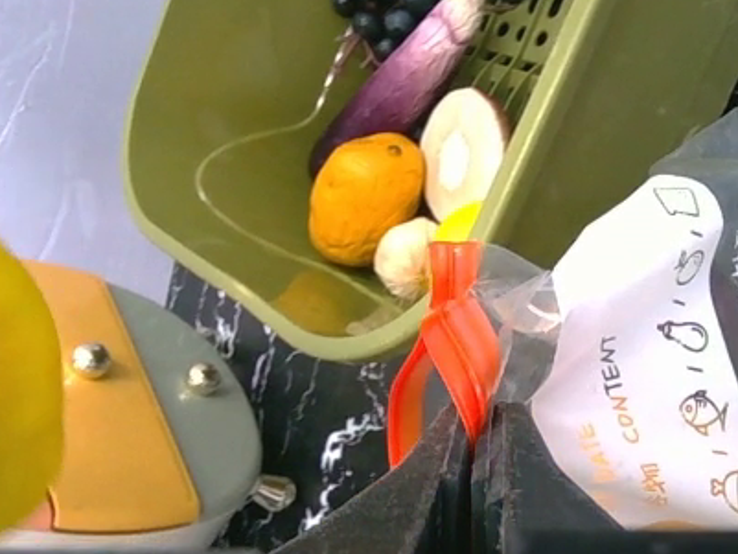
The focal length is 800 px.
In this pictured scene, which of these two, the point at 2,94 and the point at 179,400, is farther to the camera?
the point at 2,94

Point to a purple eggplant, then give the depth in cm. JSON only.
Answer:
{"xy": [413, 61], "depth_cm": 46.5}

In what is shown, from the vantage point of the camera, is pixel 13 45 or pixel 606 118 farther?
pixel 13 45

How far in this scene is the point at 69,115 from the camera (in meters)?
0.712

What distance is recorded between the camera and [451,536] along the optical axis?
10.7 centimetres

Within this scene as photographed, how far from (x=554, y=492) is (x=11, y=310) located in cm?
11.2

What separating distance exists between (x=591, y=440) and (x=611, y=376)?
0.014 metres

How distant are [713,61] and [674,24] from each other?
47 millimetres

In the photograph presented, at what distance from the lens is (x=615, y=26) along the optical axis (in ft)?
0.903

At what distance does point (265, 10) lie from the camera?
0.490 meters

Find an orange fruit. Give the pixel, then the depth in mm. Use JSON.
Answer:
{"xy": [363, 196], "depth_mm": 454}

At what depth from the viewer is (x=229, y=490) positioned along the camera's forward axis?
50.7cm

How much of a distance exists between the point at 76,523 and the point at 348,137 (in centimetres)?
25.7

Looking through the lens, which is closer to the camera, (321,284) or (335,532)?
(335,532)

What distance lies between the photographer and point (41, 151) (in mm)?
703

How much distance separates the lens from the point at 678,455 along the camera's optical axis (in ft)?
0.498

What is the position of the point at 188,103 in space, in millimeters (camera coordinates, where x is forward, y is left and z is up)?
(483, 98, 97)

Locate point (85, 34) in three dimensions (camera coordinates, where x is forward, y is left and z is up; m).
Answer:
(0.713, 0.224, 0.196)

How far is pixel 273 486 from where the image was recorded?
1.811ft

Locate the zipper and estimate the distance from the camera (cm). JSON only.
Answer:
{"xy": [449, 335], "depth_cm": 13.2}
